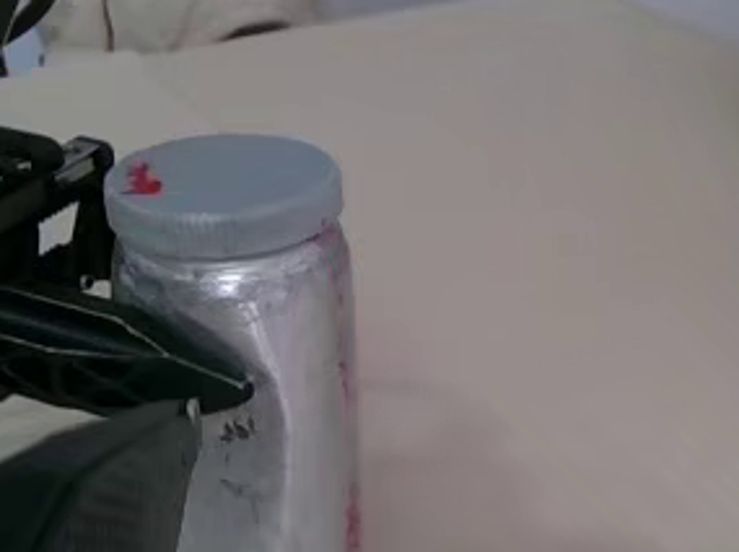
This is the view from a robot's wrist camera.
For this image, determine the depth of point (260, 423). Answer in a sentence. Along the camera's viewing axis, point (260, 423) is 250 millimetres out.
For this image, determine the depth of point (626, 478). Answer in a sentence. Along the camera's viewing axis, point (626, 478) is 343 millimetres out.
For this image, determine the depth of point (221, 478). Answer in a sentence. Along the camera's viewing axis, point (221, 478) is 257 millimetres out.
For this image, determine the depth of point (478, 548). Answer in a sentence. Along the camera's viewing axis, point (478, 548) is 317 millimetres out.
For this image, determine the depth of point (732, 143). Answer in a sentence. Along the camera's viewing axis, point (732, 143) is 592 millimetres out.
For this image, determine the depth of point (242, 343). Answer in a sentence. Along the camera's viewing axis, point (242, 343) is 241 millimetres out.
